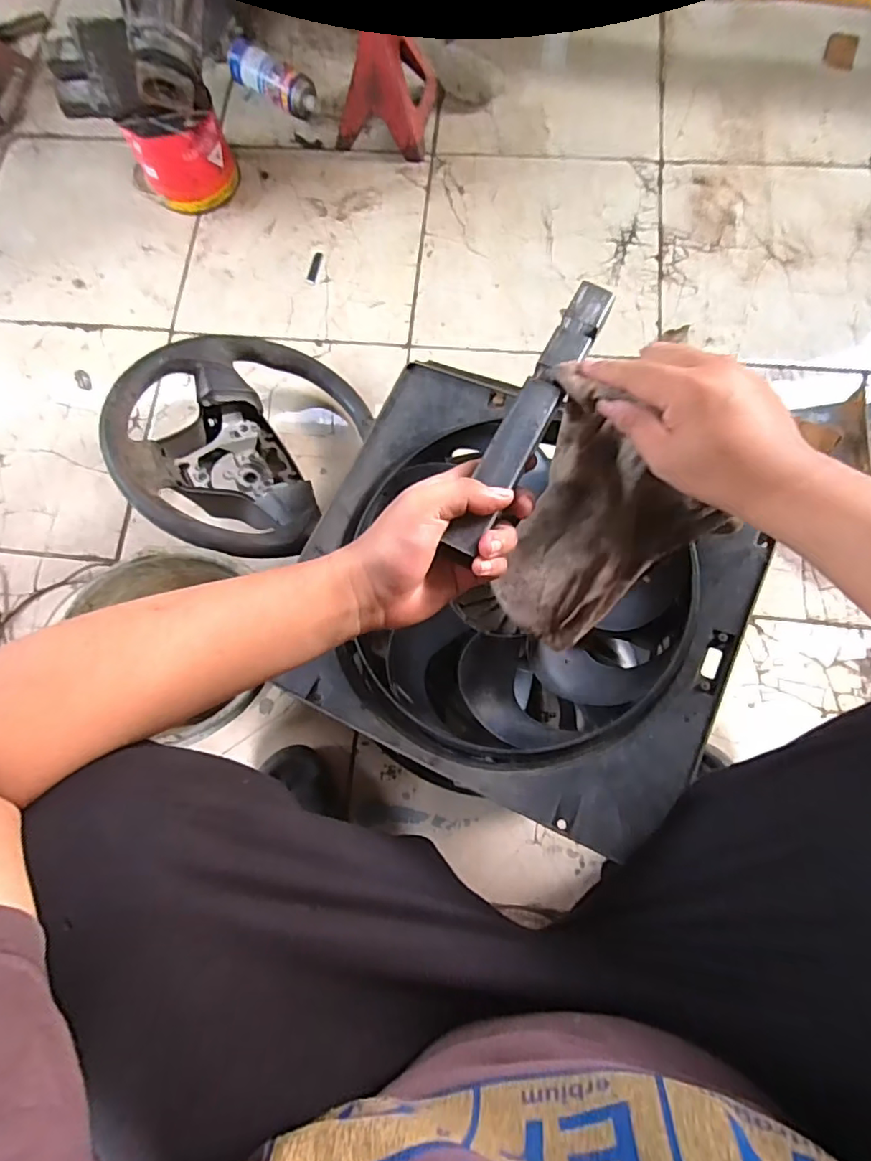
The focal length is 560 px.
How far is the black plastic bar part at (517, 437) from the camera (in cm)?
40.8
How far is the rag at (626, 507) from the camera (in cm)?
46.9
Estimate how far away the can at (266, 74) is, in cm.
100.5
